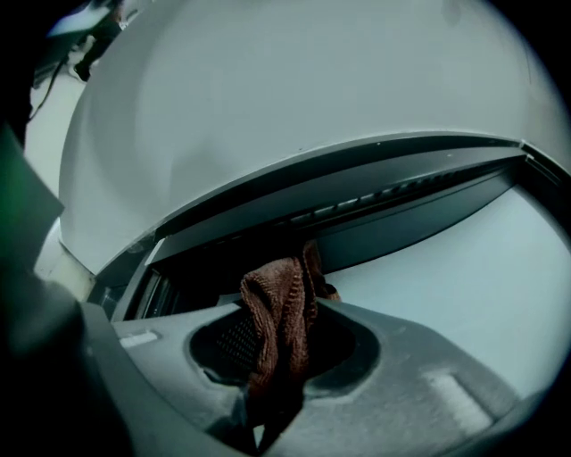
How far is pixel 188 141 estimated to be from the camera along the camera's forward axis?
121mm

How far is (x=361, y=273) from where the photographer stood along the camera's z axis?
0.120m

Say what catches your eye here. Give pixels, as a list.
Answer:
- cloth (278, 317)
- glass (464, 286)

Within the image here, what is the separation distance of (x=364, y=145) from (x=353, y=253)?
0.341 feet

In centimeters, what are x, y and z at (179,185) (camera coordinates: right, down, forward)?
(-14.6, -5.7, 15.3)

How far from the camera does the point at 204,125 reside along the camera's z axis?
0.371 ft

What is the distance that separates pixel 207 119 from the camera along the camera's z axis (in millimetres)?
109

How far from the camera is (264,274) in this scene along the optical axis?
7.9 centimetres

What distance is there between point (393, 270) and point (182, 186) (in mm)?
270

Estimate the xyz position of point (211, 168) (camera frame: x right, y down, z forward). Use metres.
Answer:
(-0.090, -0.071, 0.144)

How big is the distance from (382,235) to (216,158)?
188 millimetres

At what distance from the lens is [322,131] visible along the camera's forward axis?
0.124 meters

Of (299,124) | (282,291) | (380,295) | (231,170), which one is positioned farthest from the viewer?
(231,170)

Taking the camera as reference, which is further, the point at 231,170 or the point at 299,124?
the point at 231,170

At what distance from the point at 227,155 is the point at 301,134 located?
0.085 m

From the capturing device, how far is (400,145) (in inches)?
3.88

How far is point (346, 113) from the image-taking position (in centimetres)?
11.2

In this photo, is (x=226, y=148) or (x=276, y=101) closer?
(x=276, y=101)
